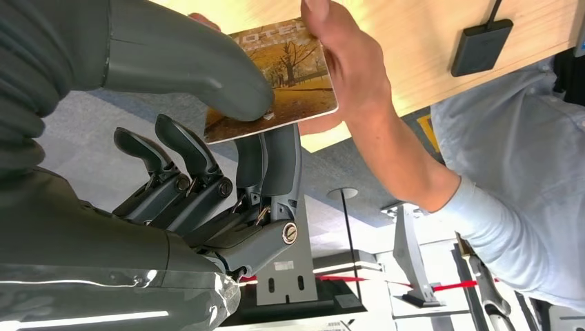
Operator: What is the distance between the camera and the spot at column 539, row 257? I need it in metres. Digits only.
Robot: 0.362
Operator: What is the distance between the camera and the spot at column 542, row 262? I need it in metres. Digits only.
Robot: 0.362
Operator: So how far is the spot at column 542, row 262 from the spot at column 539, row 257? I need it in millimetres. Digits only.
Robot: 7
